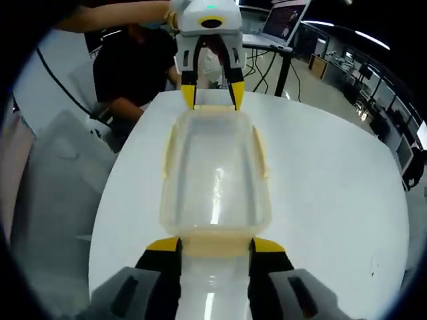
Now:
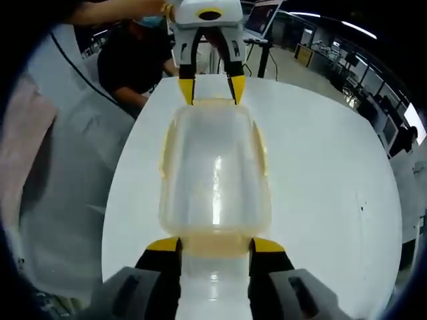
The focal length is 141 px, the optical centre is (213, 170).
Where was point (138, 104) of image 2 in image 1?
[135, 117]
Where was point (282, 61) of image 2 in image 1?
[296, 72]
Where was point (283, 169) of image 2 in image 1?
[301, 255]
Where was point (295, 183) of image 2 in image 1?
[311, 269]
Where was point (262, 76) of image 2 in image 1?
[280, 92]
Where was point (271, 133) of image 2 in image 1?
[295, 196]
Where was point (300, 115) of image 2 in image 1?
[331, 158]
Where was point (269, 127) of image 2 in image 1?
[293, 186]
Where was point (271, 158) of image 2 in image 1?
[289, 240]
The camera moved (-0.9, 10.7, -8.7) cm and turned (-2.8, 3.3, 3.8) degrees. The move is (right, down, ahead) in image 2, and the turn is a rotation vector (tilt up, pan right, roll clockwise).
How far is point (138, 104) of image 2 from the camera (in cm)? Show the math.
In image 1: (135, 117)
Lens distortion: too large to triangulate
Depth ~ 55.8 cm
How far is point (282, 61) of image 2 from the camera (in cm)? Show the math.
In image 1: (296, 72)
Lens distortion: too large to triangulate
Depth ~ 245.4 cm
